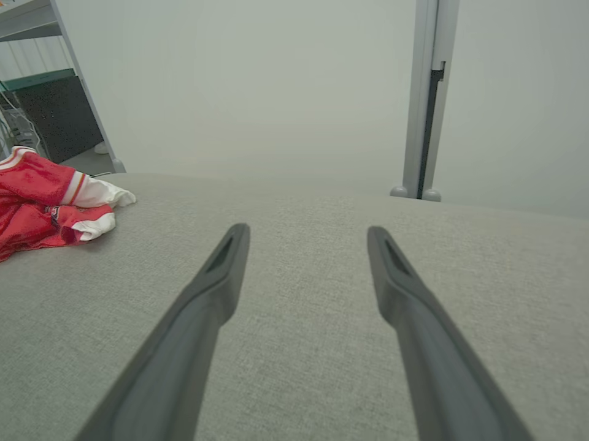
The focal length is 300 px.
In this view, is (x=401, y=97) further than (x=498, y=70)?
Yes

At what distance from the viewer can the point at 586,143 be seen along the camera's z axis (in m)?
0.477

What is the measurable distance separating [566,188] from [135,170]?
1.203 metres

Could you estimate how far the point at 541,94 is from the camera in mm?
475

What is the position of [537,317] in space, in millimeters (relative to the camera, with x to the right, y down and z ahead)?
(177, 71, 204)

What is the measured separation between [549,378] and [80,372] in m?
0.311

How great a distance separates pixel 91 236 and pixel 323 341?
0.276m

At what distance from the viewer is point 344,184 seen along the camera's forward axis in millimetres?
732

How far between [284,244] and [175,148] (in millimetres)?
748

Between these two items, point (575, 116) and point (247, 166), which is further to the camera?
point (247, 166)

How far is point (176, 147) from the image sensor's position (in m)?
0.924

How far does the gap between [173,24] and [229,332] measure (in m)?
0.785

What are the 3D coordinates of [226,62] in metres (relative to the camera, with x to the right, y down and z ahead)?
(-0.161, -0.376, 0.712)

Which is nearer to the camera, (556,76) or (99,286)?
(99,286)

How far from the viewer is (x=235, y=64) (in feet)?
2.313

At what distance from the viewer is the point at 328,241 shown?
0.313m

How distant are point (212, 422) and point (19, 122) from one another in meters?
1.996

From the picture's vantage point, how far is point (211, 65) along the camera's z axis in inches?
28.91

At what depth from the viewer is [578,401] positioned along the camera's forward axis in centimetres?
15.4

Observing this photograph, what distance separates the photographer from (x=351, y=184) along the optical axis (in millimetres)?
724

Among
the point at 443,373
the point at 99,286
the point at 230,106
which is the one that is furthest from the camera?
the point at 230,106

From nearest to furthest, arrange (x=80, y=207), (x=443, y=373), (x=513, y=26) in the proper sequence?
(x=443, y=373) → (x=80, y=207) → (x=513, y=26)

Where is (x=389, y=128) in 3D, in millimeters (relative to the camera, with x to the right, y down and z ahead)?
(202, -196, 625)
